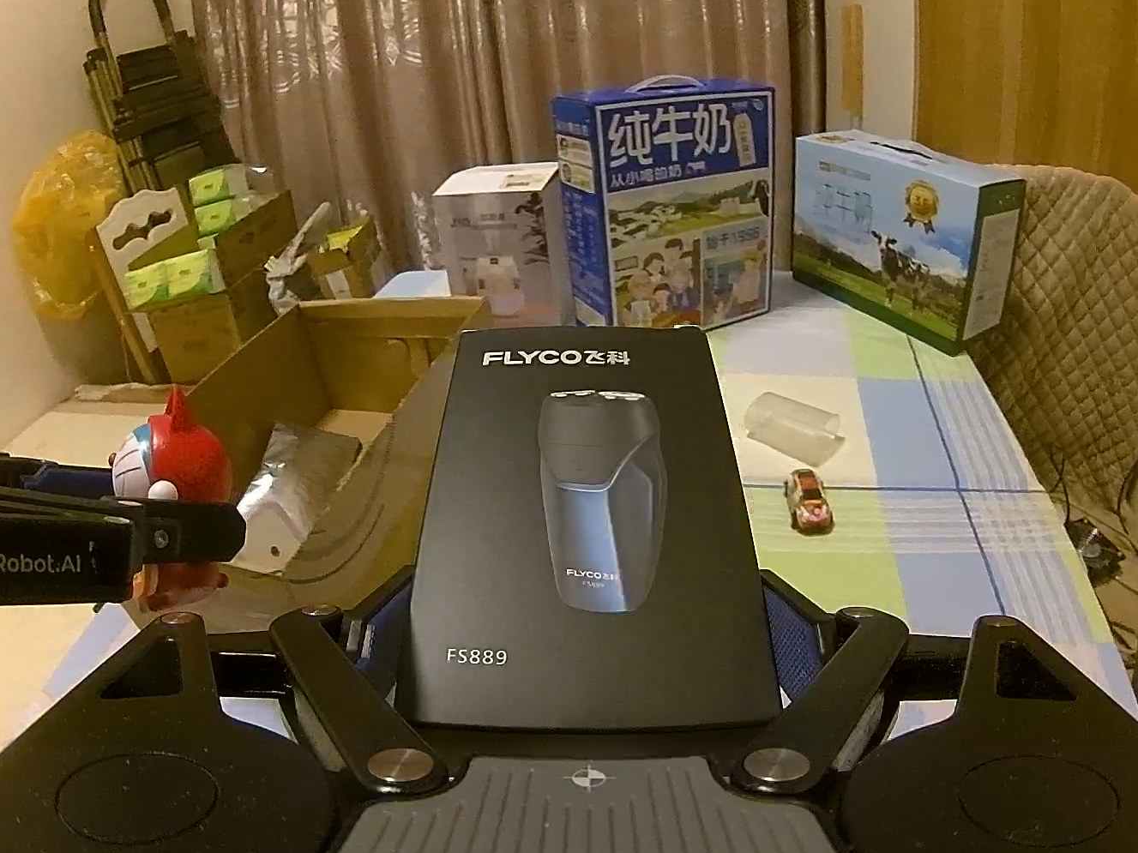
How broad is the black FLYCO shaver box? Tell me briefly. It measures about 6.9 centimetres.
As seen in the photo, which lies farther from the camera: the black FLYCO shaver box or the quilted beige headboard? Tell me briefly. It's the quilted beige headboard.
